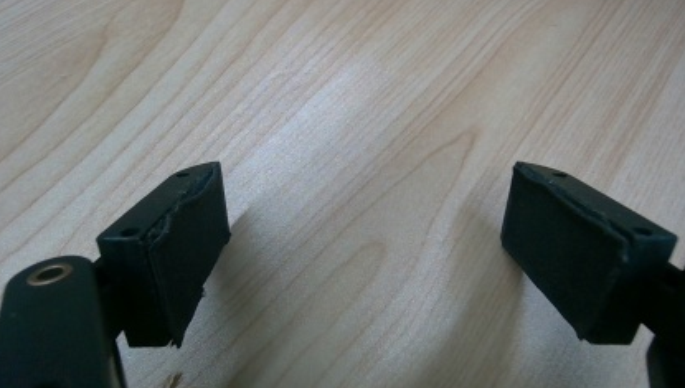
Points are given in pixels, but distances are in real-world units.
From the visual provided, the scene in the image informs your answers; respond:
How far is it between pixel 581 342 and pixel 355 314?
59mm

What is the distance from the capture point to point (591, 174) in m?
0.113

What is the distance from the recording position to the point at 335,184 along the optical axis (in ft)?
0.362

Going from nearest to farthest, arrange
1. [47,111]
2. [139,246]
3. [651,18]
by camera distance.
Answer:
[139,246] < [47,111] < [651,18]

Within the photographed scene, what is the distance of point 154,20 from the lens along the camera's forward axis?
0.449 feet

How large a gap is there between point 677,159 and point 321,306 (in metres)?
0.123

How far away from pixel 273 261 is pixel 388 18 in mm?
102

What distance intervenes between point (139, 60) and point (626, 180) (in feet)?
0.557

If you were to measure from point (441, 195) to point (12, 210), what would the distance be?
128mm

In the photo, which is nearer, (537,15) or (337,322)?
(337,322)

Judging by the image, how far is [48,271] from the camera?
6.2 cm

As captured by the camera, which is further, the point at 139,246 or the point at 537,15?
the point at 537,15

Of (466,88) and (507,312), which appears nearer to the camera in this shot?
(507,312)

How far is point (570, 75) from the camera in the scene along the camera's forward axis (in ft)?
0.422

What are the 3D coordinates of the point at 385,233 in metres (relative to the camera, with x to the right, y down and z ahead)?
(0.012, 0.011, 0.104)

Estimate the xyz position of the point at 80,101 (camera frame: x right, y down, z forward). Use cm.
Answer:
(-9.0, -3.2, 12.1)

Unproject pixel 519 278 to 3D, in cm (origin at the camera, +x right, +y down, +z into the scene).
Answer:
(4.9, 2.3, 9.9)

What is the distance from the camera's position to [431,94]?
0.408 ft

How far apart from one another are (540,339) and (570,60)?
3.98 inches

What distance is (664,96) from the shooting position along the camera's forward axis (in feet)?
0.411

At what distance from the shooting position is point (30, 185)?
0.357 feet

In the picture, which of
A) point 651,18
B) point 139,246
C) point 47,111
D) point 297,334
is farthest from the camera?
point 651,18

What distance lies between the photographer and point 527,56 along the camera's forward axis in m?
0.132
